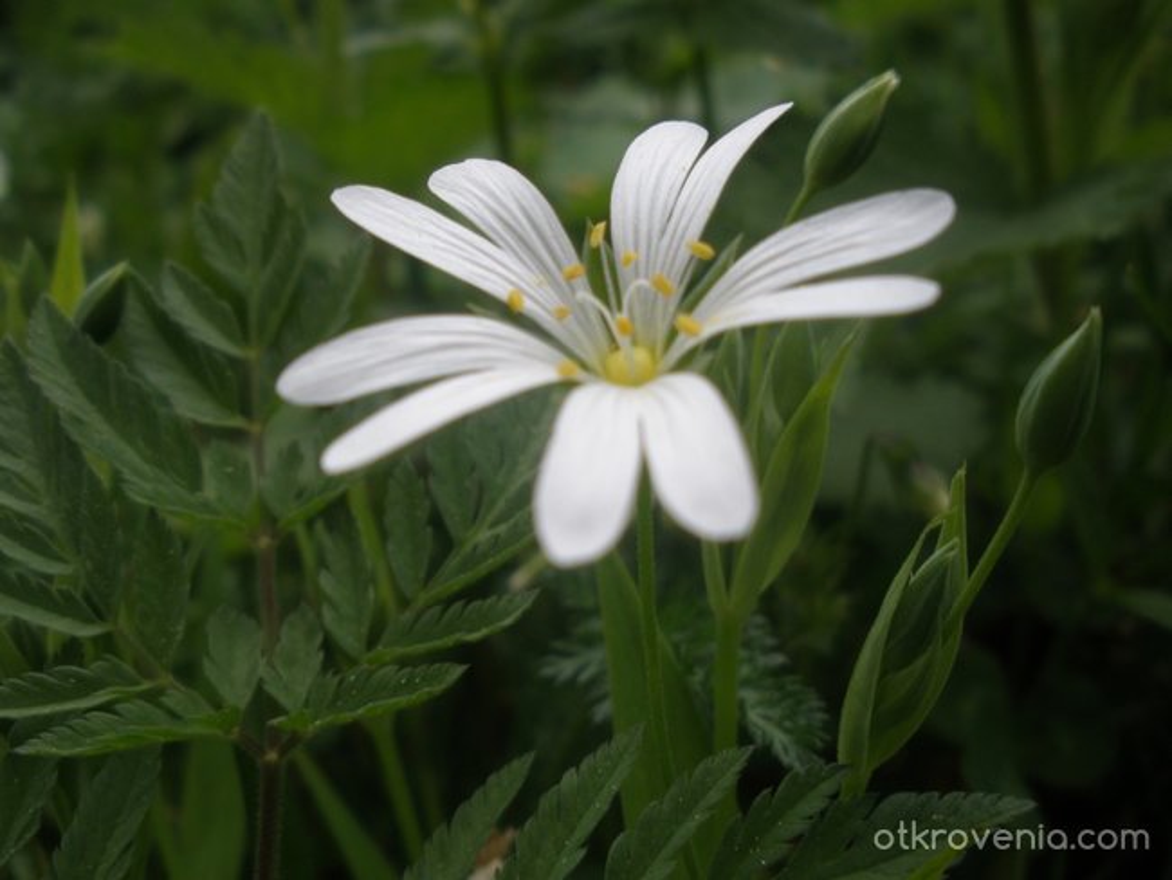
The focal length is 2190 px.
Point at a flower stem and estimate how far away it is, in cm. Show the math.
Pixel: (651, 641)
Edges: (640, 485), (666, 785)
Apparent span = sqrt((666 - 640)**2 + (785 - 485)**2) = 301 px
True span ~ 1.1 cm
Depth = focal length * true span / apparent span = 2190 * 1.1 / 301 = 8.0 cm
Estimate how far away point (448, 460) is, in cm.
8.8
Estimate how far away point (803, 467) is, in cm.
8.3
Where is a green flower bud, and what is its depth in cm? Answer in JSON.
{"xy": [1061, 399], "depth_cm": 8.0}
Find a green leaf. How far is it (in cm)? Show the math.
Pixel: (788, 489)
Edges: (745, 612), (850, 341)
Apparent span = sqrt((850 - 745)**2 + (612 - 341)**2) = 291 px
True span ~ 1.1 cm
Depth = focal length * true span / apparent span = 2190 * 1.1 / 291 = 8.3 cm
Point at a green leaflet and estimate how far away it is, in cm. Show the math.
Pixel: (116, 415)
Edges: (31, 320), (208, 514)
Apparent span = sqrt((208 - 31)**2 + (514 - 320)**2) = 263 px
True span ~ 1.0 cm
Depth = focal length * true span / apparent span = 2190 * 1.0 / 263 = 8.3 cm
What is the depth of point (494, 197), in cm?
8.5
